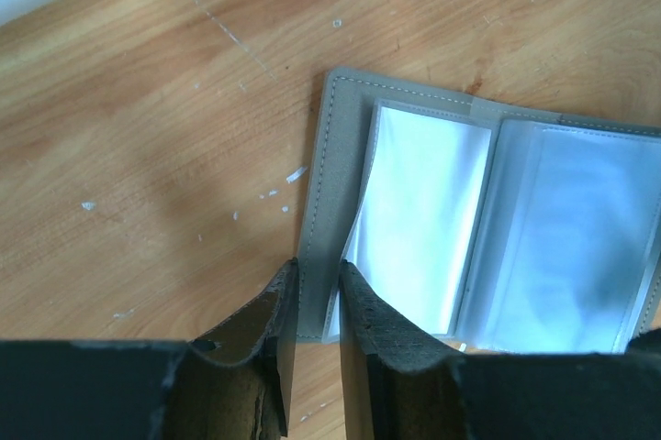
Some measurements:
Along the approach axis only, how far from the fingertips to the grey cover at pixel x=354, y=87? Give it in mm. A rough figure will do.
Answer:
47
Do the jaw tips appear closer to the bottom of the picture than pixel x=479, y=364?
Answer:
no
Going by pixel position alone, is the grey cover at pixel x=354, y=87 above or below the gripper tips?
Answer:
above
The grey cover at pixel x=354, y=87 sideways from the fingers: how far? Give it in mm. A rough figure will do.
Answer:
13 right
